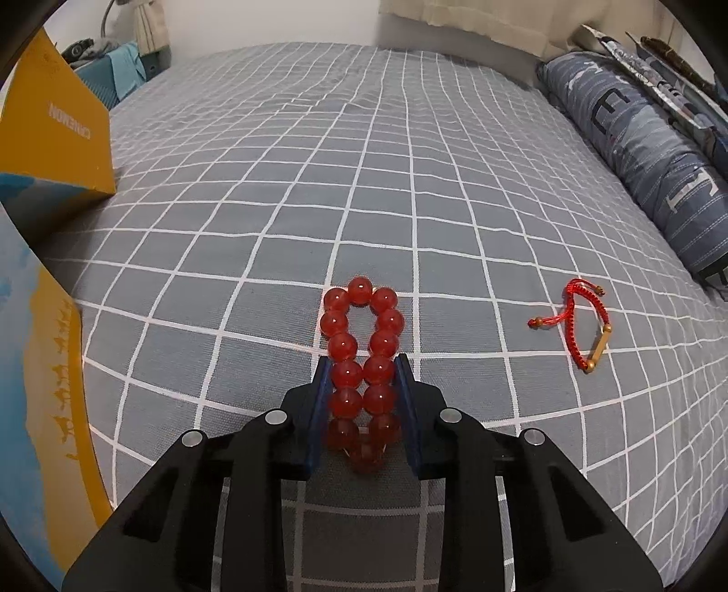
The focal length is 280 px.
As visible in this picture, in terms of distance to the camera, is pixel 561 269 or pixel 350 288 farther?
pixel 561 269

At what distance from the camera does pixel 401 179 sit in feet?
0.77

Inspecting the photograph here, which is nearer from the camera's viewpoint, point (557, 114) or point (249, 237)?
point (249, 237)

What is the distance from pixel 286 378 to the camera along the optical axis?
12.0cm

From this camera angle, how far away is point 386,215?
198mm

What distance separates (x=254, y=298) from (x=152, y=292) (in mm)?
72

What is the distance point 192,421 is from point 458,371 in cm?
12.9

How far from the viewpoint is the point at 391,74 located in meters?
0.54

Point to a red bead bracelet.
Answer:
(362,346)

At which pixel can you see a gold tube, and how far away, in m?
[600,348], 0.132 m

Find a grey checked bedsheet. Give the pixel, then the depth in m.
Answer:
(410, 182), 0.232 m

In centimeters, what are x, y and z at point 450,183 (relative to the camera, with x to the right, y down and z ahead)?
(8.5, -11.1, 24.3)

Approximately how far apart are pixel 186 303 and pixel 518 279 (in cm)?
21.1

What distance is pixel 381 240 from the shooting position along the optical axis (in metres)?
0.18

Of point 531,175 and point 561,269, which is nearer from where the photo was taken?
point 561,269

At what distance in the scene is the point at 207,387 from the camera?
0.11 metres

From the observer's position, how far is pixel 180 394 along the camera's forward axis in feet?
0.35

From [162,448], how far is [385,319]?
5.04 inches

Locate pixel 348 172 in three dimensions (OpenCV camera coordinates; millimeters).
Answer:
(-12, -114, 234)

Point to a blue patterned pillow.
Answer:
(637,146)

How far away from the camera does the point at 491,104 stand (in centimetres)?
51.0
